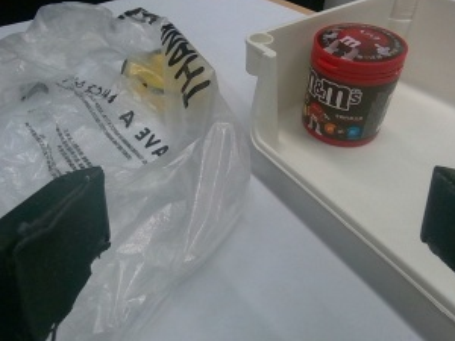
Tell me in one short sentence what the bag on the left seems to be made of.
The bag seems to be made of thin, see-through plastic.
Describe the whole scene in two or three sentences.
A crumpled clear plastic bag with black printing lies on a white surface at the left, with something yellow showing inside it. To the right is a white tray holding a round M&M's container with a red lid. Dark green gripper fingers show at the left and right edges.
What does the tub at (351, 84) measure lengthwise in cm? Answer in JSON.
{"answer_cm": 9.2}
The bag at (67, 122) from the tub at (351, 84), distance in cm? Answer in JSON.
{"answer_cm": 22.2}
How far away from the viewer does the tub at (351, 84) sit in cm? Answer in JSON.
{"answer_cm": 22.1}
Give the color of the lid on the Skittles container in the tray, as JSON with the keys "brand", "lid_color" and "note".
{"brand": "M&M's", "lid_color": "red", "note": "The container is labeled M&M's, not Skittles."}
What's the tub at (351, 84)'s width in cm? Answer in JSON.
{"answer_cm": 5.8}
